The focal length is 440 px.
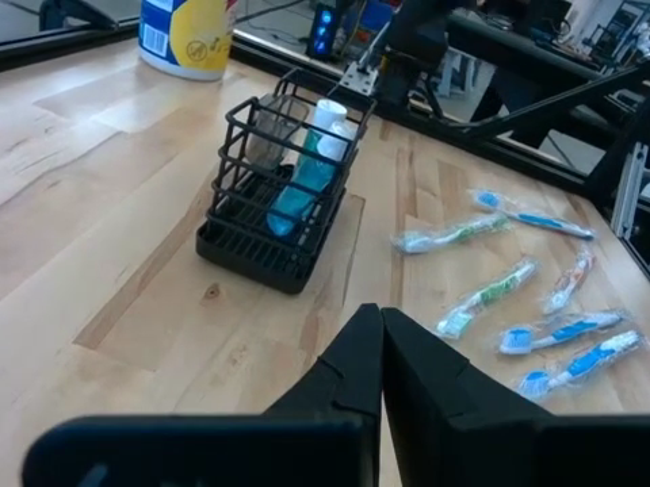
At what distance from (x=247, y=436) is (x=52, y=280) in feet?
0.79

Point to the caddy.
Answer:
(275, 203)

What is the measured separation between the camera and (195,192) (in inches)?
13.96

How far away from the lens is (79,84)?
0.46 m

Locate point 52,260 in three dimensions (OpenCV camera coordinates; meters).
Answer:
(-0.151, 0.009, 0.246)

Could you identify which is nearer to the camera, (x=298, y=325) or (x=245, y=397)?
(x=245, y=397)

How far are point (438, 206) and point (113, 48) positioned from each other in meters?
0.46

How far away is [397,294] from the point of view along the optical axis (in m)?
0.32

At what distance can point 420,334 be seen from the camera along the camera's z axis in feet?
0.29

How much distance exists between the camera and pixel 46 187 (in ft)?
0.99

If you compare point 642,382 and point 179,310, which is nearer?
point 179,310

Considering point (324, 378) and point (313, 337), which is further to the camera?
point (313, 337)

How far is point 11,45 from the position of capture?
1.427ft

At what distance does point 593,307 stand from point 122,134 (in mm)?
459

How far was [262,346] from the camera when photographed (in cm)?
23.7

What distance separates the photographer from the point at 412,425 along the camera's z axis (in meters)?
0.07

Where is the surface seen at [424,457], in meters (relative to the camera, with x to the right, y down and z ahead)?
(0.016, 0.034, 0.068)

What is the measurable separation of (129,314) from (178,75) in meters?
0.41
